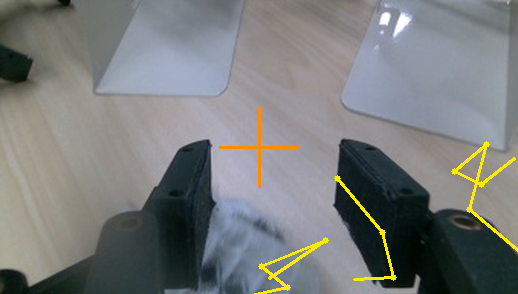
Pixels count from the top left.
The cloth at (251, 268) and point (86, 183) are 99 mm apart.
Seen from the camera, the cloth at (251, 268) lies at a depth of 140 mm.
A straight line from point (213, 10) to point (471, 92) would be 184 mm long.
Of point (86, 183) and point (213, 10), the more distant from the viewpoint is point (213, 10).
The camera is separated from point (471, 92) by 192 mm.
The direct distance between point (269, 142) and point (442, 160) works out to 87 mm.
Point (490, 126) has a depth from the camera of 178 mm.
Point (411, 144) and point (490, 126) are 44 mm apart.
